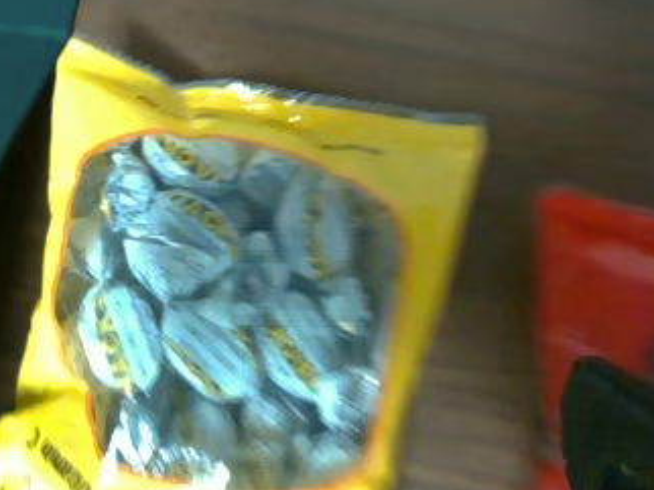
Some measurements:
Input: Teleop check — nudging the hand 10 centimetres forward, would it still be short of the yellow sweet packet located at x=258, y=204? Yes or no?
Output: No.
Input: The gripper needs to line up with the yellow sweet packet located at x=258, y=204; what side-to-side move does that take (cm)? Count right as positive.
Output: 0.6
